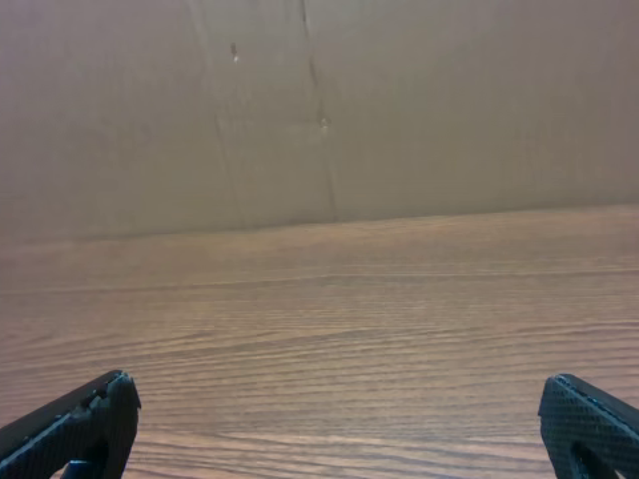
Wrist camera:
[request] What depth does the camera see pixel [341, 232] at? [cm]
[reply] About 61.6 cm.
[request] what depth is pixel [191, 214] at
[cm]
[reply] About 69.3 cm.
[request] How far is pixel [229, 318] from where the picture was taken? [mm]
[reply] About 462 mm.
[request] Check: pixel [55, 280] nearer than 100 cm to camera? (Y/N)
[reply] Y.
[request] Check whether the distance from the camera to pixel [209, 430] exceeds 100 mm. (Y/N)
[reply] Y.
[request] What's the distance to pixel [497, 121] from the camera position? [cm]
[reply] About 56.5 cm.
